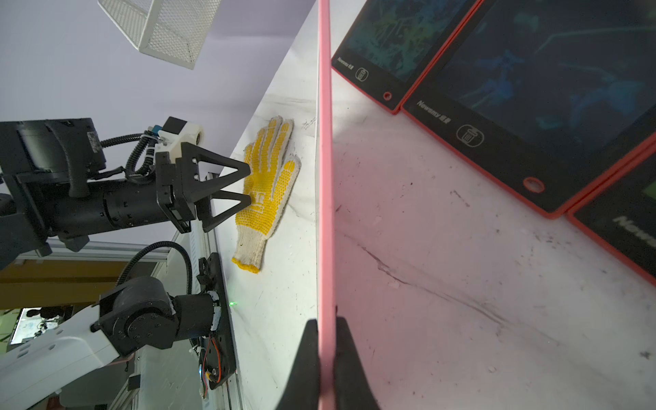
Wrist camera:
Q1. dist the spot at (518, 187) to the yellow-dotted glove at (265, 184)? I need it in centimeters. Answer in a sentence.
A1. Taking depth into account, the spot at (518, 187) and the yellow-dotted glove at (265, 184) are 30.1 centimeters apart.

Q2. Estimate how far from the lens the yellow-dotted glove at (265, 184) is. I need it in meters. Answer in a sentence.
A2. Along the camera's viewing axis, the yellow-dotted glove at (265, 184) is 0.359 meters out.

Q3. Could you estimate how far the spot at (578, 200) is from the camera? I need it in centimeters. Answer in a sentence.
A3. From where the picture was taken, the spot at (578, 200) is about 13.3 centimeters away.

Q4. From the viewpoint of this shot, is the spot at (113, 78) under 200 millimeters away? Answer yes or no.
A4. no

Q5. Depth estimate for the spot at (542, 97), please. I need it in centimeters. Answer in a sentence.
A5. The camera sees the spot at (542, 97) at a depth of 15.2 centimeters.

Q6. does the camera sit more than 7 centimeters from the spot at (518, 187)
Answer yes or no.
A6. yes

